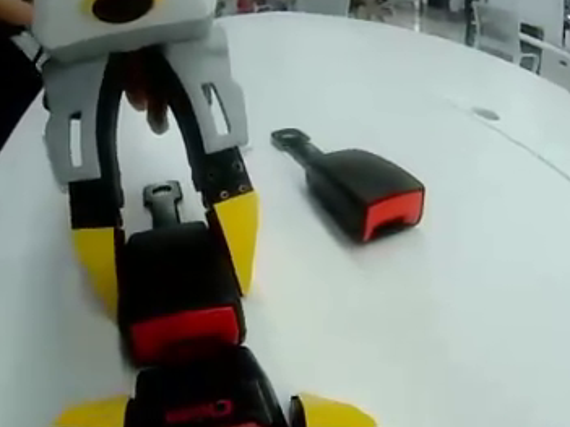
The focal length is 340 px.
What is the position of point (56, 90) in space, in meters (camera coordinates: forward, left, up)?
(0.128, 0.102, 0.062)

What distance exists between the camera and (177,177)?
0.875 feet

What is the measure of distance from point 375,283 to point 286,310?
2.00 inches

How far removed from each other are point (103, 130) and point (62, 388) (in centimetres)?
12.7

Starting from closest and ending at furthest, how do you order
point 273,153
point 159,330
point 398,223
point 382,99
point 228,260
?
point 159,330 < point 228,260 < point 398,223 < point 273,153 < point 382,99

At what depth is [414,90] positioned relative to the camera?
0.460 metres

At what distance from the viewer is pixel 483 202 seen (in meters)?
0.238

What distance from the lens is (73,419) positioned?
0.070 metres

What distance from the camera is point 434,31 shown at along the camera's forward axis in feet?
13.238

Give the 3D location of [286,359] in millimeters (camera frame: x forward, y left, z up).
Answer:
(141, -3, -63)

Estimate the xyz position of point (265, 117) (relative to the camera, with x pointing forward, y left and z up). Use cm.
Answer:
(36.4, 1.8, 10.4)

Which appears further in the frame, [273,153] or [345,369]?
[273,153]

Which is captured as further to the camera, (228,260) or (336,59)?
(336,59)

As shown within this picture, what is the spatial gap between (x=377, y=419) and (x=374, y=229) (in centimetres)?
10.4

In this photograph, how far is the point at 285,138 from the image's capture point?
0.297 meters

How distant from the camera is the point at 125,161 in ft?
0.970

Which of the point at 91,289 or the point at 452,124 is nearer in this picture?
the point at 91,289

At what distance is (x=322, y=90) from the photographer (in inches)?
17.31

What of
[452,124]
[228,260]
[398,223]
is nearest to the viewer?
[228,260]

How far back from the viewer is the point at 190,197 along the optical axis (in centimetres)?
24.2

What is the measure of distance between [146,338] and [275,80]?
17.33 inches

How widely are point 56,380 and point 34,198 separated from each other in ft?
0.677

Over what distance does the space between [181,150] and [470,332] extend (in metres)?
0.274
